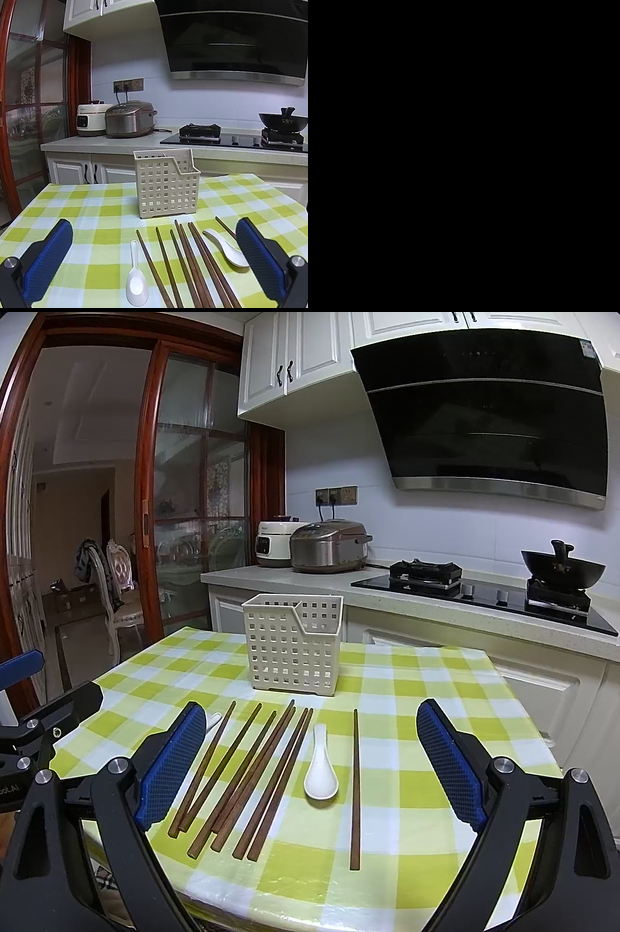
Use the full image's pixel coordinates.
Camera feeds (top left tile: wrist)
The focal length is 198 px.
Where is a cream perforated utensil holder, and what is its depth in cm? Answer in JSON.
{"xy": [165, 184], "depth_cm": 43.9}
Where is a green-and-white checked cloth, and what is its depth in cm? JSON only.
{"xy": [79, 211], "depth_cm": 49.1}
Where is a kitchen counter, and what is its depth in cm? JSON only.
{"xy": [219, 150], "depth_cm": 74.7}
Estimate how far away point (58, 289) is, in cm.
23.7
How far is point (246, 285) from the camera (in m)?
0.24
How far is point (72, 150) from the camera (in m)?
1.02
